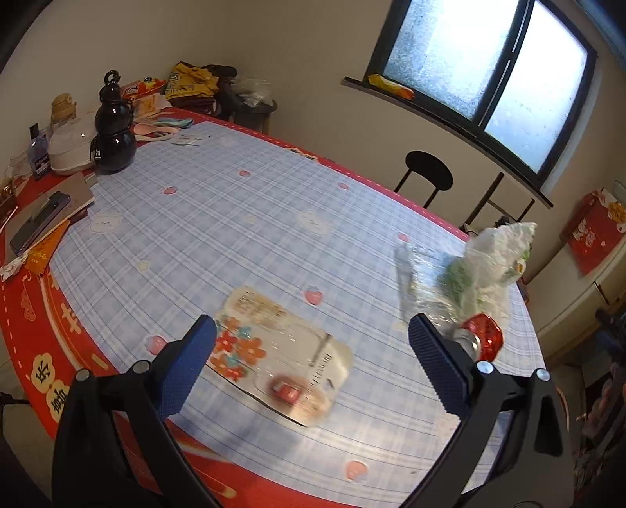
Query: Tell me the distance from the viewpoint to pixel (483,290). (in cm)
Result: 34.1 cm.
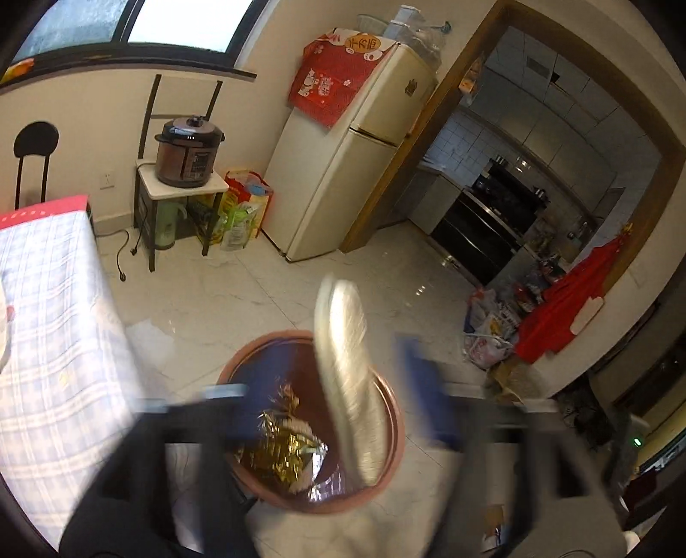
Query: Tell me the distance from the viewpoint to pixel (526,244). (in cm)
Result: 237.6 cm.
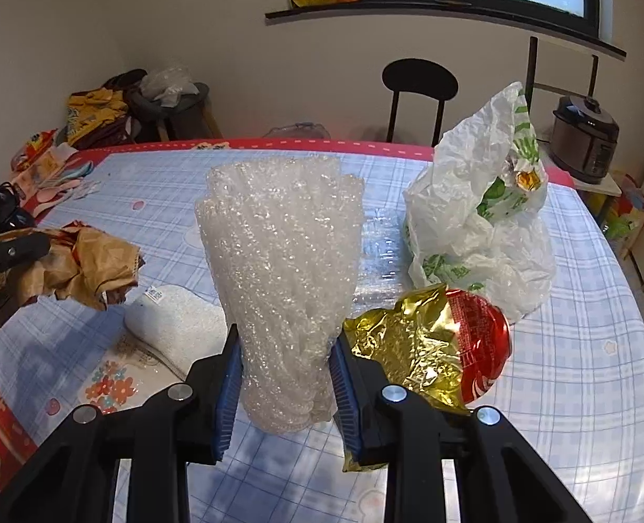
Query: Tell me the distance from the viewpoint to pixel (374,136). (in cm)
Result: 132.2 cm.
